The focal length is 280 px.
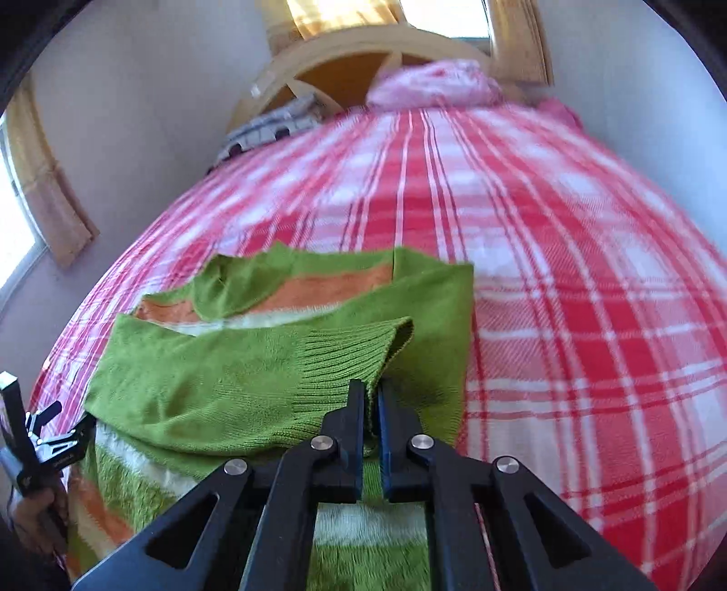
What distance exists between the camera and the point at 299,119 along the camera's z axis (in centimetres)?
112.8

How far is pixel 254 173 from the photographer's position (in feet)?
2.272

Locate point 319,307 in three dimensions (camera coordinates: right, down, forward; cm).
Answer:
(-3.7, -0.3, 22.1)

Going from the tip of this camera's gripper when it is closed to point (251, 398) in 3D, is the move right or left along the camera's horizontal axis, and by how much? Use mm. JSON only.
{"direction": "left", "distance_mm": 74}

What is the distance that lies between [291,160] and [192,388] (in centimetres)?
67.6

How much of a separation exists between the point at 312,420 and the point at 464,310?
0.114 m

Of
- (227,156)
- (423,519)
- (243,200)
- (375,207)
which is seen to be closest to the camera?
(423,519)

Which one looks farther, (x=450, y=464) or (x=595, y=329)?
(x=595, y=329)

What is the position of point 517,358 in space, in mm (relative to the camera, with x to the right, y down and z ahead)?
(96, 30, 155)

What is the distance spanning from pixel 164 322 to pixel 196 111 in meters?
1.962

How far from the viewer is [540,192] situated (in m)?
0.278

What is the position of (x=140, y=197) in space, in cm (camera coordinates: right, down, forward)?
(-150.2, -76.1, 128.1)

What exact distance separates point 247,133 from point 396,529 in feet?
5.390

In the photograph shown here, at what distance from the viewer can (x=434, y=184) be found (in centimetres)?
33.9

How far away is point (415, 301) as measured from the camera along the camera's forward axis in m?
0.186

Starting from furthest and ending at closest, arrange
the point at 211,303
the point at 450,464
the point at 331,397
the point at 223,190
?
the point at 223,190, the point at 211,303, the point at 331,397, the point at 450,464

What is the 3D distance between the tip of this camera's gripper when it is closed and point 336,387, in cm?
2.2

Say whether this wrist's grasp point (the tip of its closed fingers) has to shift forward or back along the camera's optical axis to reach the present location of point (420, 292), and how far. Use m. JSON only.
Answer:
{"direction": "forward", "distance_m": 0.060}

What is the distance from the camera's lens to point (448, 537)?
4.2 centimetres

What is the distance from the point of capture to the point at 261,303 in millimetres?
245

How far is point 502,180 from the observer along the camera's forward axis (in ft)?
1.027

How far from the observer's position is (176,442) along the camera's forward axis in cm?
14.6

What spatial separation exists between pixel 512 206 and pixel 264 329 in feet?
0.941

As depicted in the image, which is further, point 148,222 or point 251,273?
point 148,222

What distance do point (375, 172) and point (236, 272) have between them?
27.5 centimetres

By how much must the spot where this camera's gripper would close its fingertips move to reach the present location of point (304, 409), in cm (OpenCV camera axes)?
(-3.5, 1.8, 1.7)

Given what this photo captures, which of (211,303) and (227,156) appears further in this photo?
(227,156)
